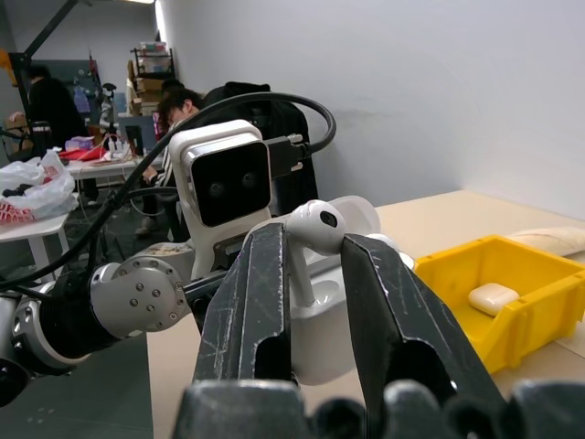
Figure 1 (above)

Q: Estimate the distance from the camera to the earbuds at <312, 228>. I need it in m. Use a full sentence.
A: The earbuds at <312, 228> sit 0.096 m from the camera.
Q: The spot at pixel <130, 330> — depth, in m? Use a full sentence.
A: The spot at pixel <130, 330> appears at a camera distance of 0.259 m.
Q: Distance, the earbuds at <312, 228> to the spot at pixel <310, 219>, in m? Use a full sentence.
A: Between the earbuds at <312, 228> and the spot at pixel <310, 219>, the distance is 0.002 m.
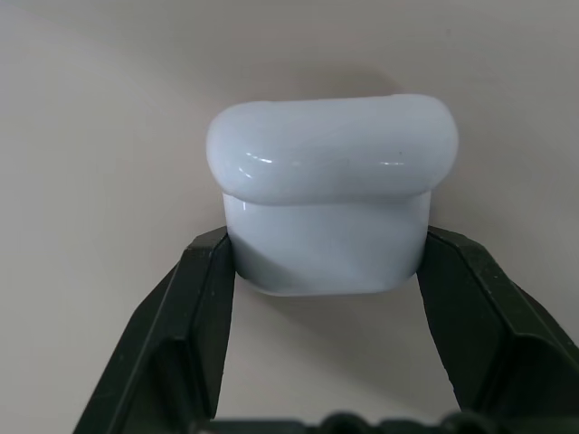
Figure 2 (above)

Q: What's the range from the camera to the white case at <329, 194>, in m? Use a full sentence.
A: The depth at the white case at <329, 194> is 0.073 m.
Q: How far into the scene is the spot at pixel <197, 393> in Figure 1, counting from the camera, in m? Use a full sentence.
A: Judging by eye, the spot at pixel <197, 393> in Figure 1 is 0.045 m from the camera.
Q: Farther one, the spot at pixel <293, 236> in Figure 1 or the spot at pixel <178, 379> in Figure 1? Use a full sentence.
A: As for the spot at pixel <293, 236> in Figure 1 and the spot at pixel <178, 379> in Figure 1, the farther away is the spot at pixel <178, 379> in Figure 1.
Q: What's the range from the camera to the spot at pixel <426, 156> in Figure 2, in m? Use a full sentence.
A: Relative to the camera, the spot at pixel <426, 156> in Figure 2 sits at a depth of 0.069 m.
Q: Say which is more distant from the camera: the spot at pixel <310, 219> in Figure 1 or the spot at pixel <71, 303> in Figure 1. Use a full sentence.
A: Ranking the spot at pixel <310, 219> in Figure 1 and the spot at pixel <71, 303> in Figure 1 by depth, the farther comes out as the spot at pixel <71, 303> in Figure 1.
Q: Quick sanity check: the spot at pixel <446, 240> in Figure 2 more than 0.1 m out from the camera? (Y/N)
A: N
